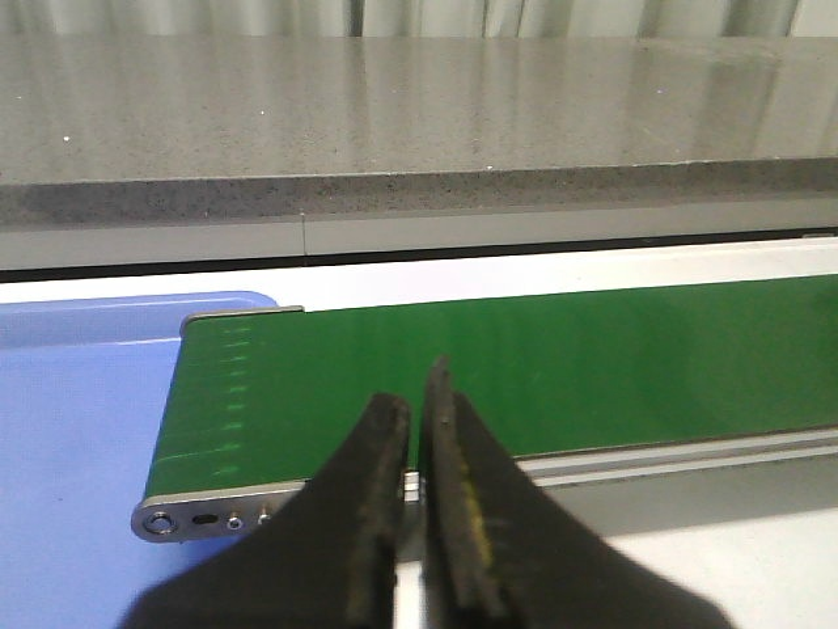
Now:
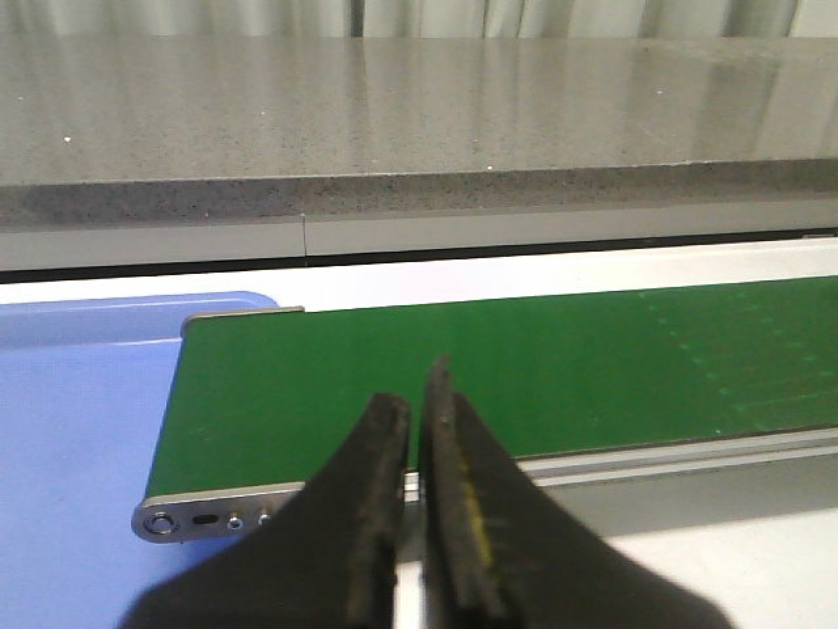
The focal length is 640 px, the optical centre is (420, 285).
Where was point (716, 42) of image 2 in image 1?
[716, 42]
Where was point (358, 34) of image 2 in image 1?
[357, 34]
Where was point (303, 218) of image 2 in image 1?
[302, 217]
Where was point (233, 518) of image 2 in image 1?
[233, 518]
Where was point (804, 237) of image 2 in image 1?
[804, 237]
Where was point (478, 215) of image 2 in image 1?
[478, 214]
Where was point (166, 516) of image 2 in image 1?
[166, 516]
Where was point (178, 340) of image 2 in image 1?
[177, 339]
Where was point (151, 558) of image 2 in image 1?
[150, 559]
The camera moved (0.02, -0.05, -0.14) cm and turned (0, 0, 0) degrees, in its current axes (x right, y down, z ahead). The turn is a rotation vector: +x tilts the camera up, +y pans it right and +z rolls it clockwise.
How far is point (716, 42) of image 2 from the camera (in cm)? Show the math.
Match in image 1: (716, 42)
Lens distortion: small
With the camera's turn undone = (716, 42) rotated by (0, 0, 0) degrees = (716, 42)
Disparity in x = 716 - 716 = 0 px, too small to triangulate
Estimated depth: about 117.6 cm
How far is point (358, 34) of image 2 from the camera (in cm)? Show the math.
Match in image 1: (357, 34)
Lens distortion: small
With the camera's turn undone = (357, 34) rotated by (0, 0, 0) degrees = (357, 34)
Disparity in x = 357 - 358 = -1 px, too small to triangulate
Estimated depth: about 113.9 cm
